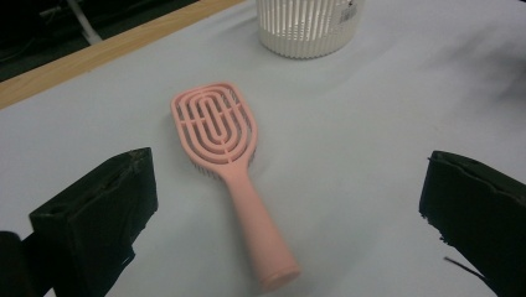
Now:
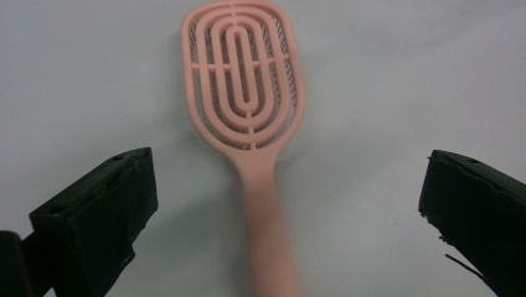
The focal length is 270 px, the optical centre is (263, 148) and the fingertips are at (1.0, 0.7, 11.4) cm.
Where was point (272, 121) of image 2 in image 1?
[238, 143]
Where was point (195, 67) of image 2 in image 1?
[183, 123]
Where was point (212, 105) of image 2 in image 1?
[198, 141]
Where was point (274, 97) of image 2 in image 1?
[237, 129]
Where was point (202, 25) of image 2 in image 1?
[183, 101]
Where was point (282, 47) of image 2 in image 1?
[235, 101]
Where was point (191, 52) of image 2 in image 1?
[179, 116]
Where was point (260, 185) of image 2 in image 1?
[239, 181]
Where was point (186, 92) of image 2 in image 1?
[180, 137]
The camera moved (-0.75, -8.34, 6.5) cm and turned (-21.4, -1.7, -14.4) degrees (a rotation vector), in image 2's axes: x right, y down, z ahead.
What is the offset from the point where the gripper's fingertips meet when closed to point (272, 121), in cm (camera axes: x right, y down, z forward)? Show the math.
In image 1: (238, 143)
Lens distortion: small
Without the rotation = (238, 143) rotated by (21.4, 1.7, 14.4) degrees = (260, 32)
Parallax in y = 32 - 121 = -89 px
Pixels from centre = 32 - 148 = -116 px
Depth = (focal length × move down - pixels from centre × move ahead) / parallax = (270 × (-8.34) - (-116) × 6.5) / (-89) = (-2251.8 - (-754)) / (-89) = -1497.8 / (-89) = 16.8 cm
Right of the camera = (x - centre x) × depth / focal length = (272 - 263) × 16.8 / 270 = 0.6 cm
Down from the camera = (y - centre y) × depth / focal length = (121 - 148) × 16.8 / 270 = -1.7 cm
From the fingertips = (right, down, depth) - fingertips = (0.6, -1.7, 16.8) - (1.0, 0.7, 11.4) = (-0.4, -2.4, 5.4) cm
Would closing now pinch that exact spot? no
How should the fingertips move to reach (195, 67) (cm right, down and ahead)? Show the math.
In image 1: (183, 123)
Lens distortion: small
Without the rotation = (183, 123) rotated by (21.4, 1.7, 14.4) degrees = (205, -8)
Parallax in y = -8 - 67 = -75 px
Pixels from centre = -8 - 148 = -156 px
Depth = (focal length × move down - pixels from centre × move ahead) / parallax = (270 × (-8.34) - (-156) × 6.5) / (-75) = (-2251.8 - (-1014)) / (-75) = -1237.8 / (-75) = 16.5 cm
Right of the camera = (x - centre x) × depth / focal length = (195 - 263) × 16.5 / 270 = -4.2 cm
Down from the camera = (y - centre y) × depth / focal length = (67 - 148) × 16.5 / 270 = -5.0 cm
From the fingertips = (right, down, depth) - fingertips = (-4.2, -5.0, 16.5) - (1.0, 0.7, 11.4) = (-5.2, -5.7, 5.1) cm
Would closing now pinch that exact spot? no
